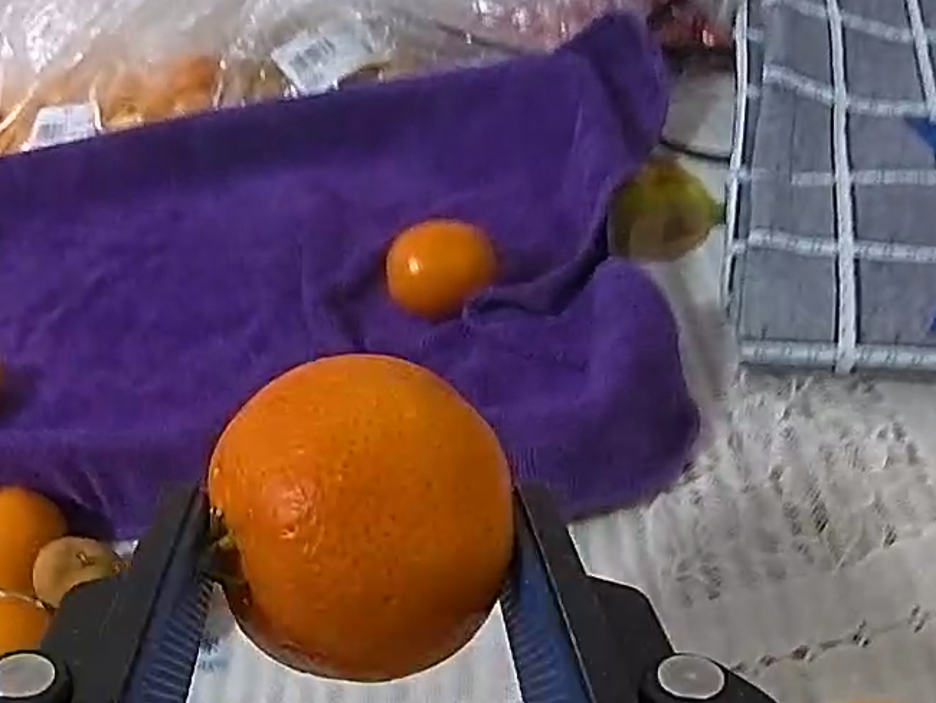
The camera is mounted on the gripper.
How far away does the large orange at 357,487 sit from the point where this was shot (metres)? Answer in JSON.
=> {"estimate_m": 0.10}
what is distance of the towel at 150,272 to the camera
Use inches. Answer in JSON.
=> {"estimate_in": 15}
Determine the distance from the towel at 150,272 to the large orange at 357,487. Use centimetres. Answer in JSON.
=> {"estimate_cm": 28}
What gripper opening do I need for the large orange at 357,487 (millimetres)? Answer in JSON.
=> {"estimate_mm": 36}
